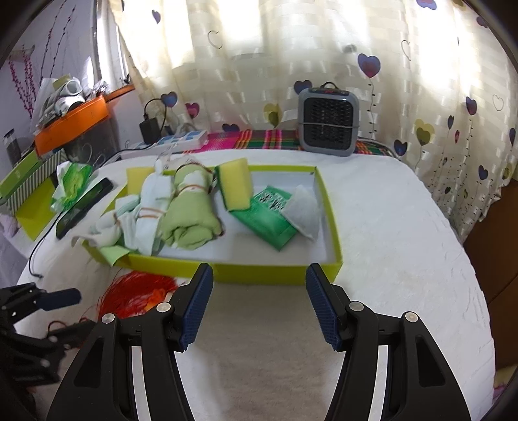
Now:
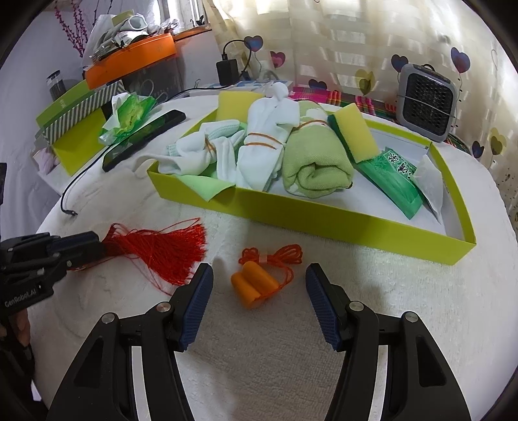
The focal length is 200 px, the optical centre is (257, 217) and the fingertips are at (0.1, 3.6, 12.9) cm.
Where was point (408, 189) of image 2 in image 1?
[276, 224]
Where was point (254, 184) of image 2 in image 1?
[145, 248]
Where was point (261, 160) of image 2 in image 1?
[147, 229]
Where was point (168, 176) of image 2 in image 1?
[94, 248]
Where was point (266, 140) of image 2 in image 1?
[151, 212]
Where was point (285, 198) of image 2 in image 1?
[158, 259]
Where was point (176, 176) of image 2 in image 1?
[97, 248]
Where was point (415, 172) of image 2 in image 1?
[285, 205]
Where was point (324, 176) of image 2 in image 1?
[189, 234]
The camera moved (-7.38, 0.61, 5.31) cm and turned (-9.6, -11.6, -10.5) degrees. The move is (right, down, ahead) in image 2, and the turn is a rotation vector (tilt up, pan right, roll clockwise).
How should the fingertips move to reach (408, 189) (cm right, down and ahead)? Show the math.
Match in image 1: (276, 224)
Lens distortion: too large to triangulate
Depth ≈ 14.0 cm
Right of the camera ≈ 13.6 cm
Down from the camera ≈ -2.5 cm
Offset = (right, down, depth) − fingertips = (13.6, -2.5, 14.0) − (0.1, 3.6, 12.9) = (13.5, -6.1, 1.1) cm
Would the fingertips close on that exact spot? no
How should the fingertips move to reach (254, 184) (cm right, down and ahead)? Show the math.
Match in image 1: (145, 248)
Lens distortion: too large to triangulate
Depth ≈ 14.5 cm
Right of the camera = (x − centre x) × depth ÷ focal length = (254 − 257) × 14.5 ÷ 200 = -0.2 cm
Down from the camera = (y − centre y) × depth ÷ focal length = (184 − 217) × 14.5 ÷ 200 = -2.4 cm
Offset = (right, down, depth) − fingertips = (-0.2, -2.4, 14.5) − (0.1, 3.6, 12.9) = (-0.3, -6.0, 1.6) cm
Would the fingertips close on that exact spot? no
